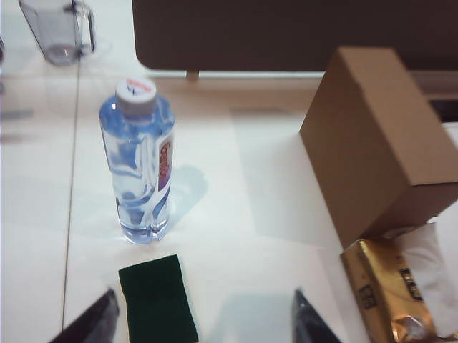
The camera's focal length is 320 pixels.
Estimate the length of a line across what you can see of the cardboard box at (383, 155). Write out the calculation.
Real size ≈ 25.6 cm
Edges: (343, 48), (410, 226)
Apparent size = √((410 - 343)² + (226 - 48)²) = 190 px
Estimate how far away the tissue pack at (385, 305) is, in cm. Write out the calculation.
Real size ≈ 7.9 cm
Edges: (364, 320), (416, 284)
Apparent size = √((416 - 364)² + (320 - 284)²) = 63 px
Distance = focal length × real size / apparent size = 320 × 7.9 / 63 = 40.1 cm
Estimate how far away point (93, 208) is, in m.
0.45
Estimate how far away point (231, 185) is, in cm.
51.1
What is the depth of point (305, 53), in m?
0.63
